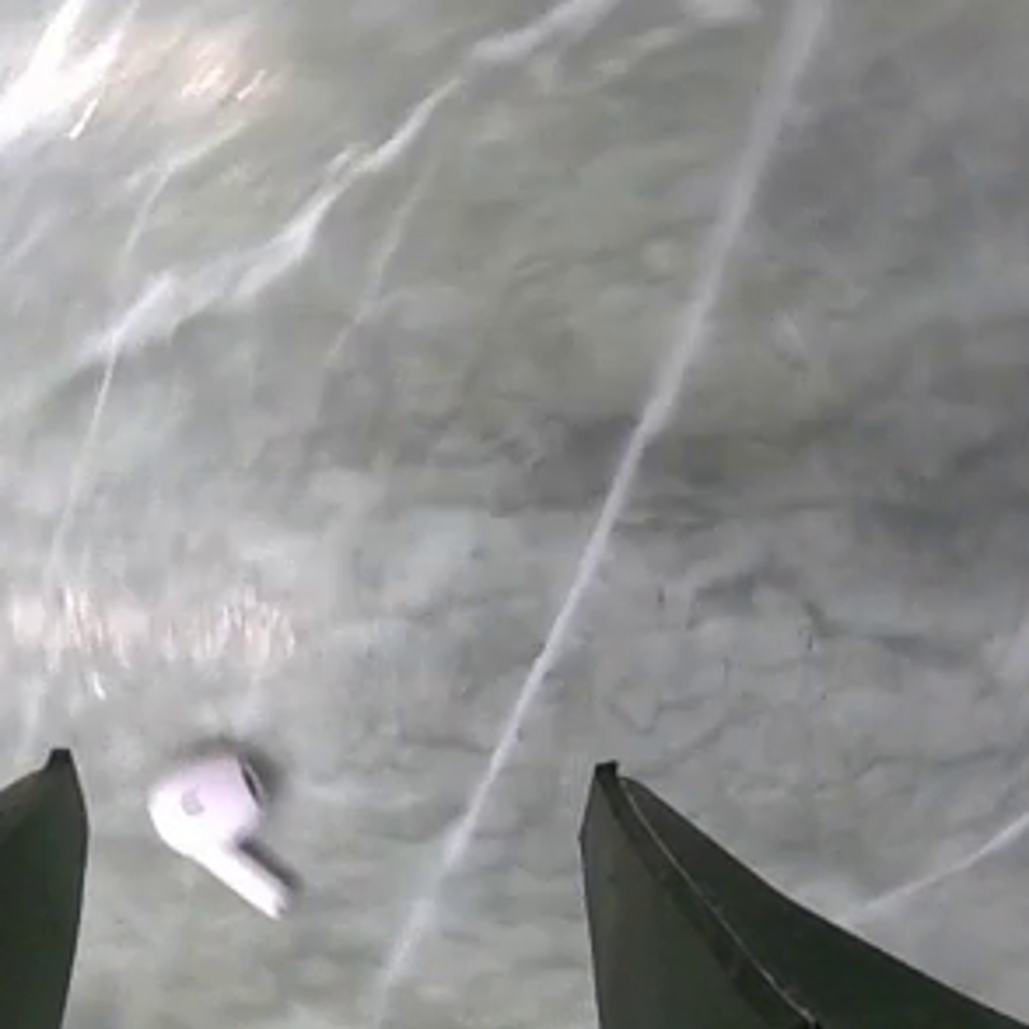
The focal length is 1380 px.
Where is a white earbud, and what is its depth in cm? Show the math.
Location: (204, 810)
Endpoints: (174, 770), (290, 887)
Span in the image = √((290 - 174)² + (887 - 770)²) = 165 px
Real span ≈ 2.9 cm
Distance = focal length · real span / span in the image = 1380 · 2.9 / 165 = 24.3 cm
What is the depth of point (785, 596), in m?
0.214
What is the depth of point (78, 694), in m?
0.232
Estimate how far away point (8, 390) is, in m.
0.215
